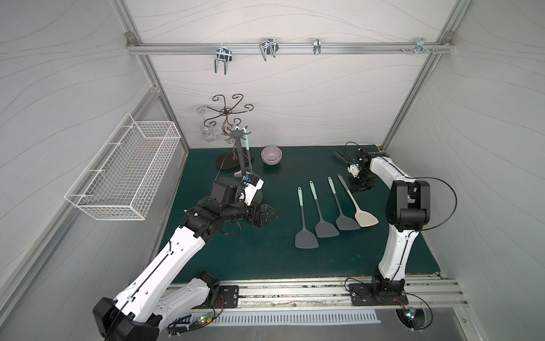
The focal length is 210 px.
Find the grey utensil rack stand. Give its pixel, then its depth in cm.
(238, 135), 71.9 cm
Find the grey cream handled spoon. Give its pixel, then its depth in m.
(359, 215), 0.957 m
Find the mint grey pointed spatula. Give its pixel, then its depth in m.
(245, 137), 0.757 m
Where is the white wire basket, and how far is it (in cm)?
(119, 180), 69.2 cm
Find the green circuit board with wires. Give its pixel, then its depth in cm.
(175, 328), 68.1 cm
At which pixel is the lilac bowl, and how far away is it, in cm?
(271, 155), 114.9 cm
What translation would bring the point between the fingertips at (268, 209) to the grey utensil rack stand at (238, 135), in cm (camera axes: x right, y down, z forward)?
-10.4, -25.6, 0.8
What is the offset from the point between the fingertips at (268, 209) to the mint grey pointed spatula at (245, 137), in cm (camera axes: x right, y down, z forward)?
-8.7, -25.5, 4.6
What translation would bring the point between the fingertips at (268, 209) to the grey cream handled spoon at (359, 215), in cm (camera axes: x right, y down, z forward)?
40.8, 7.6, 24.6
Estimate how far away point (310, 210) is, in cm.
97.5
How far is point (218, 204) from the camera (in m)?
0.54
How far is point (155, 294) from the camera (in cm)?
41.0
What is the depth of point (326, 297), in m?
0.76
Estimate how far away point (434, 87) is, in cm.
90.1
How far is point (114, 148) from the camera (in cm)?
67.5
